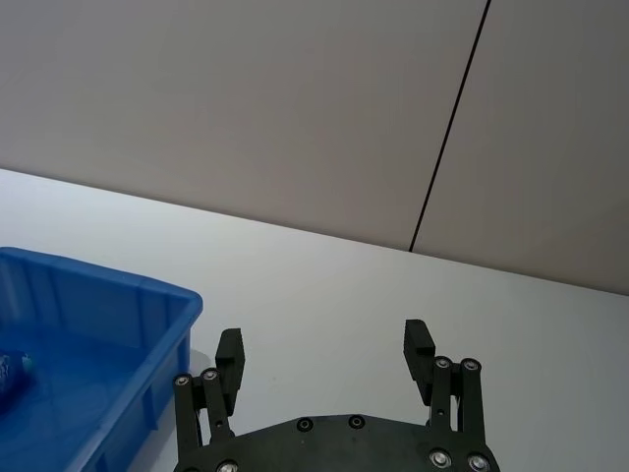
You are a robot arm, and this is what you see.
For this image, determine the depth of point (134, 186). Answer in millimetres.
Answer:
approx. 576 millimetres
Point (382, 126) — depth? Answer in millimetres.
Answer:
approx. 487 millimetres
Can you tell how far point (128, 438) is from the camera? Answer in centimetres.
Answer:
approx. 23.5 centimetres
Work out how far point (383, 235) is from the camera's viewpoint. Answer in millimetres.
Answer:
approx. 561 millimetres
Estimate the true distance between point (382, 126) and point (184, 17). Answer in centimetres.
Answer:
approx. 27.3 centimetres
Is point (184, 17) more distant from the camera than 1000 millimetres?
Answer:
no
